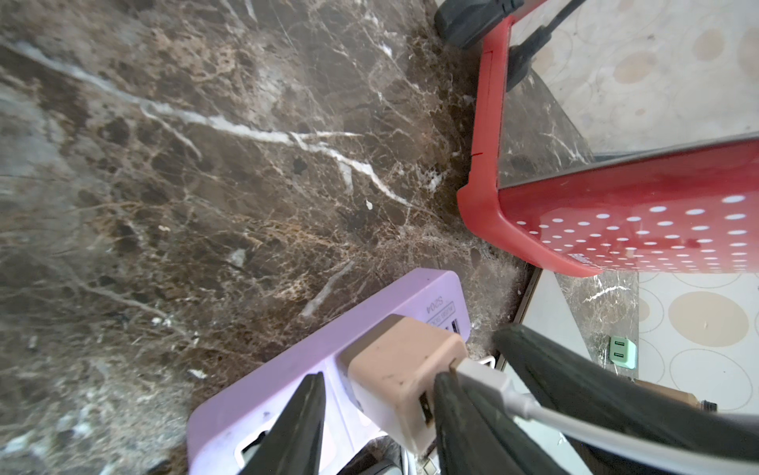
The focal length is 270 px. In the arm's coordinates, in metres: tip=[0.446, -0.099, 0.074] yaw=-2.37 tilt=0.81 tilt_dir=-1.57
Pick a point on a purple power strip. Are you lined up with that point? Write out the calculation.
Purple power strip: at (230, 419)
Where the gripper would land if lowered vertically: (376, 387)
Error right in the picture ≈ -0.041 m
Error up in the picture ≈ -0.015 m
Picture right, in the arm's axes = (cos(yaw), sin(yaw)) = (cos(-2.37), sin(-2.37)) = (-0.717, -0.697)
Picture up, in the arm's axes = (-sin(yaw), cos(yaw)) = (0.697, -0.717)
Move = error right · picture right + error up · picture up = -0.041 · (-0.717, -0.697) + (-0.015) · (0.697, -0.717) = (0.019, 0.039) m
New position = tip + move = (0.446, -0.099) + (0.019, 0.039) = (0.465, -0.060) m
Length of the move = √(0.019² + 0.039²) = 0.043 m
Lined up (within 0.02 m)? 0.043 ≥ 0.02, so no
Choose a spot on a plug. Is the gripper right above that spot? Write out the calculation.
Plug: at (391, 363)
Where the gripper would land if lowered vertically: (376, 387)
Error right in the picture ≈ 0.009 m
Error up in the picture ≈ 0.005 m
Picture right, in the arm's axes = (cos(yaw), sin(yaw)) = (cos(-2.37), sin(-2.37)) = (-0.717, -0.697)
Picture up, in the arm's axes = (-sin(yaw), cos(yaw)) = (0.697, -0.717)
Move = error right · picture right + error up · picture up = 0.009 · (-0.717, -0.697) + 0.005 · (0.697, -0.717) = (-0.003, -0.010) m
New position = tip + move = (0.446, -0.099) + (-0.003, -0.010) = (0.443, -0.109) m
Length of the move = √((-0.003)² + (-0.010)²) = 0.010 m
Lined up (within 0.02 m)? 0.010 < 0.02, so yes
